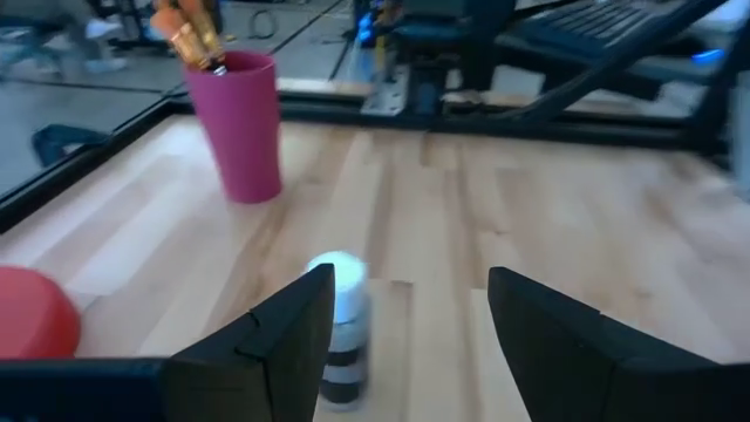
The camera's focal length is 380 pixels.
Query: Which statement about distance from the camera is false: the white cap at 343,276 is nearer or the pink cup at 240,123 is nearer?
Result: the pink cup is nearer
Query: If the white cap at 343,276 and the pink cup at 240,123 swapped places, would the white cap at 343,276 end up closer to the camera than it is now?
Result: no
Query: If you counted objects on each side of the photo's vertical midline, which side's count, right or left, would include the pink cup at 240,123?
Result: left
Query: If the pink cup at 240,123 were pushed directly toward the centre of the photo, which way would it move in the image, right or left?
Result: right
